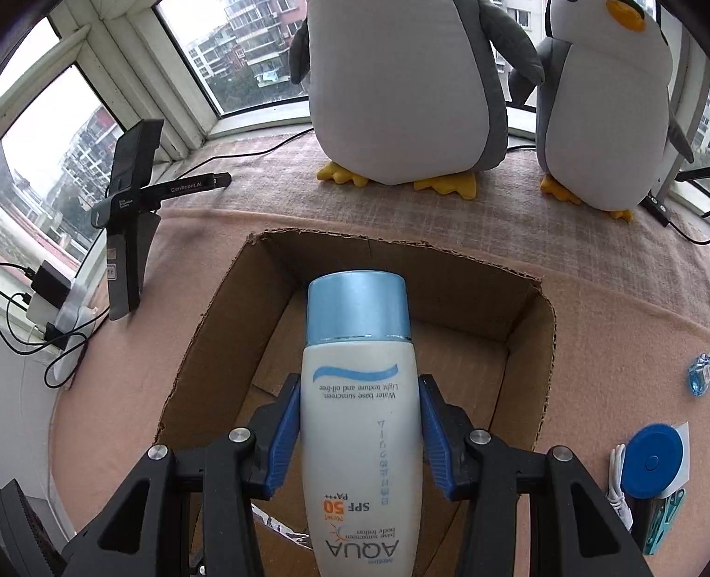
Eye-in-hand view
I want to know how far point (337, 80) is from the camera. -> ~17.4 centimeters.
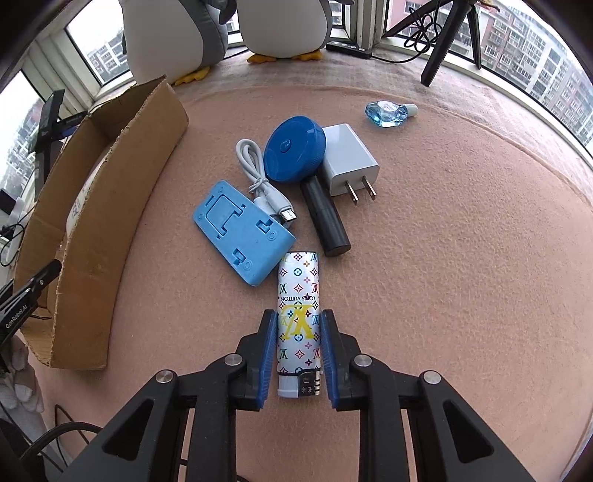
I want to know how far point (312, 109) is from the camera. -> ~18.2 centimeters.
